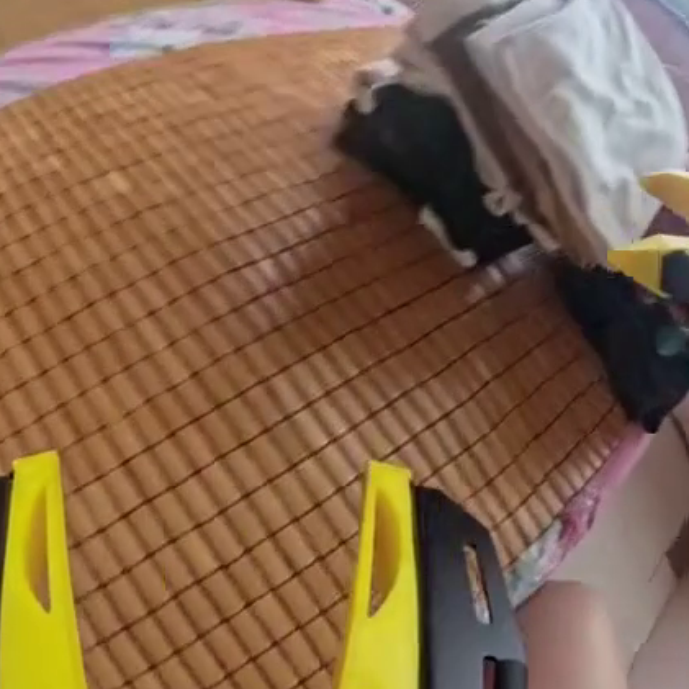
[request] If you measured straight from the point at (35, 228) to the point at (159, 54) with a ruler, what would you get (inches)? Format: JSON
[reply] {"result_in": 17.6}
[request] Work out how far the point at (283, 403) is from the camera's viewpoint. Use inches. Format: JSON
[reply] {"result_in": 17.6}
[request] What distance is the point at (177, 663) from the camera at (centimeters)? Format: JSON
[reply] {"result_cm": 30.0}
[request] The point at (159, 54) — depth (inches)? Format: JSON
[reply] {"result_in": 27.4}
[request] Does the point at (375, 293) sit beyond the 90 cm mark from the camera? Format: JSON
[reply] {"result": false}
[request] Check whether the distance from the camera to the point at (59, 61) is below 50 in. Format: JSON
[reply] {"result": true}
